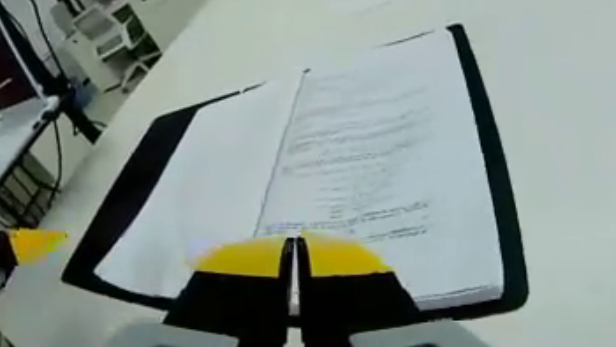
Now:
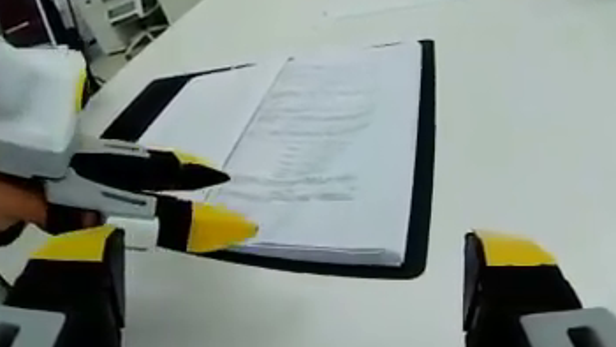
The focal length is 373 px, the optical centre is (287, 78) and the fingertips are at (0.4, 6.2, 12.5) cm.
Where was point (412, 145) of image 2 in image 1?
[478, 151]
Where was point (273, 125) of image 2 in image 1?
[308, 155]
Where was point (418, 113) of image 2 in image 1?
[472, 112]
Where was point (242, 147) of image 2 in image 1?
[277, 187]
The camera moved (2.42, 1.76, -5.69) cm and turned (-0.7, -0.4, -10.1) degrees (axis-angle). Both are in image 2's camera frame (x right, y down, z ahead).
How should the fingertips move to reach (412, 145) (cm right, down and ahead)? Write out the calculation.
In image 1: (478, 151)
Lens distortion: too large to triangulate
Estimated depth ≈ 30.0 cm
Right of the camera ≈ 10.7 cm
Down from the camera ≈ 5.7 cm
From the fingertips = (right, down, depth) - fingertips = (10.7, 5.7, 30.0) - (0.4, 6.2, 12.5) = (10.3, -0.5, 17.5) cm
Between the fingers? no
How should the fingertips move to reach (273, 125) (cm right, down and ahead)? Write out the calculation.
In image 1: (308, 155)
Lens distortion: small
Without the rotation = (308, 155) rotated by (0.7, 0.4, 10.1) degrees = (297, 153)
Disparity in y = 153 - 125 = 28 px
Pixels from centre = 153 - 78 = 75 px
Depth = (focal length * move down - pixels from centre * move ahead) / disparity = (373 * 1.76 - 75 * (-5.69)) / 28 = (656.48 - (-426.75)) / 28 = 1083.23 / 28 = 38.7 cm
Right of the camera = (x - centre x) * depth / focal length = (273 - 287) * 38.7 / 373 = -1.5 cm
Down from the camera = (y - centre y) * depth / focal length = (125 - 78) * 38.7 / 373 = 4.9 cm
From the fingertips = (right, down, depth) - fingertips = (-1.5, 4.9, 38.7) - (0.4, 6.2, 12.5) = (-1.9, -1.3, 26.2) cm
Between the fingers? no
